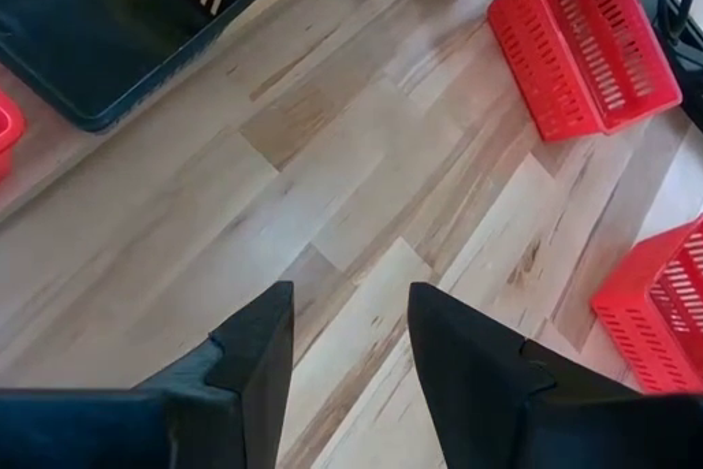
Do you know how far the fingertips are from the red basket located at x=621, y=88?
0.425 m from the fingertips.
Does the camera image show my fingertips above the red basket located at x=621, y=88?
No.
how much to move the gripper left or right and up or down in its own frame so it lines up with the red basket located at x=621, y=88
Move 0.267 m right and 0.038 m up.
